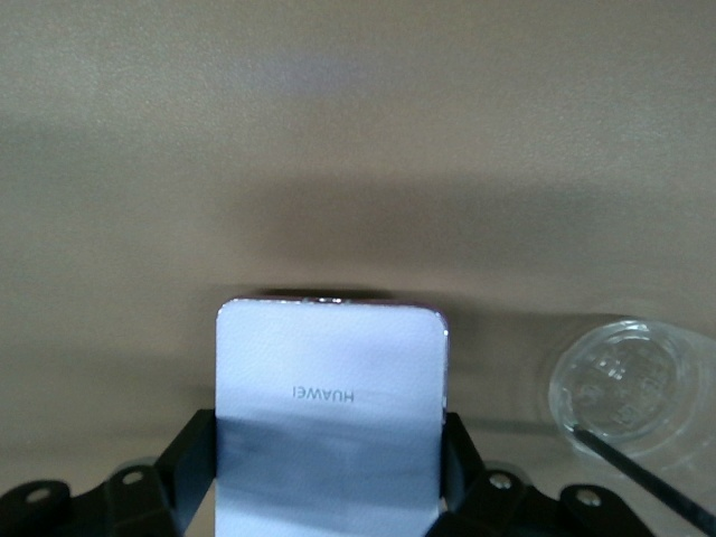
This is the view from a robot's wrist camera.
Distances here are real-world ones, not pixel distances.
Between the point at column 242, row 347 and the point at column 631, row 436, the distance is 168 millimeters.
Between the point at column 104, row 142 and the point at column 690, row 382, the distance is 244 millimeters.
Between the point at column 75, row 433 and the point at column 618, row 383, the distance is 222 millimeters.
